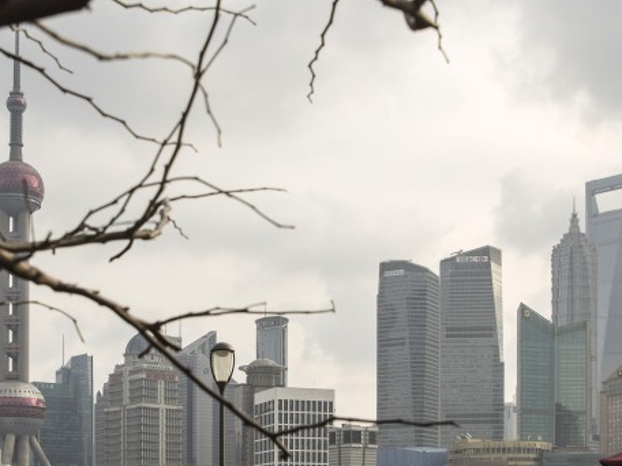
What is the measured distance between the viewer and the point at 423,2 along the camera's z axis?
13.6ft

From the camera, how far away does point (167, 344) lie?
4.75 metres

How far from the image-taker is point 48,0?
3424 millimetres

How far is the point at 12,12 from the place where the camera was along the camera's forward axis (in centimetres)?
342

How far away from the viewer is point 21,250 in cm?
439

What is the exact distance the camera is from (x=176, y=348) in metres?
4.89

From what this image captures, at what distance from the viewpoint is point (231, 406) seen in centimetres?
441
